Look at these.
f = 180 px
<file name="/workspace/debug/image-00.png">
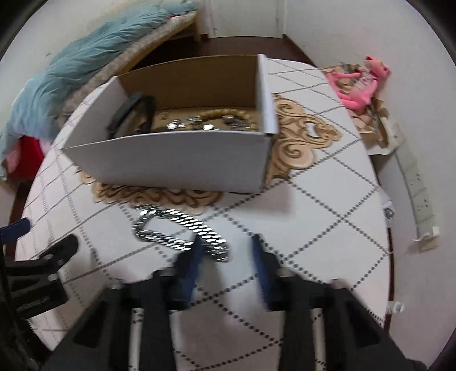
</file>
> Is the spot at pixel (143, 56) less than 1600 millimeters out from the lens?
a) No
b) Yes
b) Yes
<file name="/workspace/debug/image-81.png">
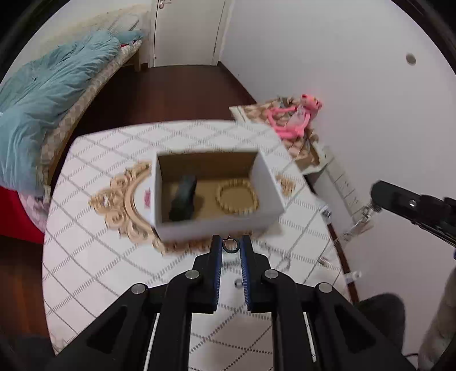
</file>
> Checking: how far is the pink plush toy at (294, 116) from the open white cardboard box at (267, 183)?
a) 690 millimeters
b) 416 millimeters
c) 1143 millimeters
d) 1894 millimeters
a) 690 millimeters
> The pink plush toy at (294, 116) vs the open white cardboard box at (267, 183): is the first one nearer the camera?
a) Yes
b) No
b) No
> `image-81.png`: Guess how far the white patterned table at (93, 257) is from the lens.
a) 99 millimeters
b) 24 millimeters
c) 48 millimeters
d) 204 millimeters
d) 204 millimeters
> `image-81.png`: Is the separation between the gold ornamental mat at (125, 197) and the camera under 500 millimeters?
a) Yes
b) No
a) Yes
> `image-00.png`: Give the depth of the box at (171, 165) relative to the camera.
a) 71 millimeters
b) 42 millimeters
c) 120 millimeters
c) 120 millimeters
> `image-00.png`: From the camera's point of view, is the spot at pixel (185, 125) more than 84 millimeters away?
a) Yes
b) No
a) Yes
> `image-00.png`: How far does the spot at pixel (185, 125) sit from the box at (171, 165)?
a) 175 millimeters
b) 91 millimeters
b) 91 millimeters
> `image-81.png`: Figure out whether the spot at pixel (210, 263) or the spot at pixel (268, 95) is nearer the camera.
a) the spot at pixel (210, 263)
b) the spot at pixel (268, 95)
a) the spot at pixel (210, 263)
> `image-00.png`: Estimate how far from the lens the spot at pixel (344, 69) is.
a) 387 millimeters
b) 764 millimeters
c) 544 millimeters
c) 544 millimeters
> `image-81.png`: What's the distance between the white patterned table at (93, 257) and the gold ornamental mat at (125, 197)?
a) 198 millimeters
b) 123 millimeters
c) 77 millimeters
b) 123 millimeters
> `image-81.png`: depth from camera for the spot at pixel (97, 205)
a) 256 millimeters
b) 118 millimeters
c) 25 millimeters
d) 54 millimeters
a) 256 millimeters
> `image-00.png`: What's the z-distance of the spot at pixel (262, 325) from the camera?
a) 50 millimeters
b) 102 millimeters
b) 102 millimeters
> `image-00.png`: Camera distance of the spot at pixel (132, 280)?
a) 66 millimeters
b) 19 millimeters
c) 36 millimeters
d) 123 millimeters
d) 123 millimeters
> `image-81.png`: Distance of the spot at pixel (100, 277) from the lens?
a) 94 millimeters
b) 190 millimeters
b) 190 millimeters
